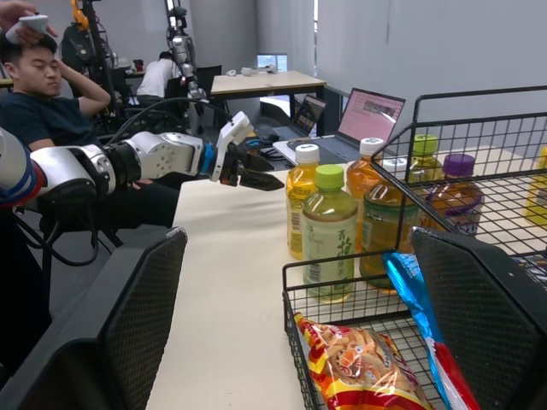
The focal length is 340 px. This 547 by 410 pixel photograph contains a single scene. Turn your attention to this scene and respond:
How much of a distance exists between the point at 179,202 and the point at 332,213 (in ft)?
1.294

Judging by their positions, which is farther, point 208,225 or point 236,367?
point 208,225

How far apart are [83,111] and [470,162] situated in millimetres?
1487

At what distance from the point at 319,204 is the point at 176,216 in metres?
0.334

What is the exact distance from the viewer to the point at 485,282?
69 millimetres

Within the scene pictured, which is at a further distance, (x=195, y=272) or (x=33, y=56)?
(x=33, y=56)

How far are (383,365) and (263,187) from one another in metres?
0.355

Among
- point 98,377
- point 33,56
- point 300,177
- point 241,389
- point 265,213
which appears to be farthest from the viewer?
point 33,56

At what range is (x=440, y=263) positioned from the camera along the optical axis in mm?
88

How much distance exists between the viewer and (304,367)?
0.824 ft

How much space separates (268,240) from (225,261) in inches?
3.02

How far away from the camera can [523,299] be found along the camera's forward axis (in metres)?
0.062

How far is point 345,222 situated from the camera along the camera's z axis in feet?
1.147

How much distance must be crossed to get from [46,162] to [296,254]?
0.328 m

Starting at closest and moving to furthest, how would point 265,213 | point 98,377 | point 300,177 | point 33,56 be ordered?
point 98,377, point 300,177, point 265,213, point 33,56

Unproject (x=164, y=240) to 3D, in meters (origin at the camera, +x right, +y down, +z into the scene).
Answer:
(-0.028, 0.009, 0.085)

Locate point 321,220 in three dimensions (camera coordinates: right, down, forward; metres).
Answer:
(0.049, 0.015, 0.349)

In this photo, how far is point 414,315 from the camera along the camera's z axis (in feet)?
0.939

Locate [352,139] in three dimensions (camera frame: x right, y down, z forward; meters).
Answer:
(0.301, -0.256, 1.291)

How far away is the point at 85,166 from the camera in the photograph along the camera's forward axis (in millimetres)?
416

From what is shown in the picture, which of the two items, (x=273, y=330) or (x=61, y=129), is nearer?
(x=273, y=330)

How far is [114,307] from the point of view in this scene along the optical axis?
60mm

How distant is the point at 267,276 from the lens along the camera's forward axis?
44.3cm
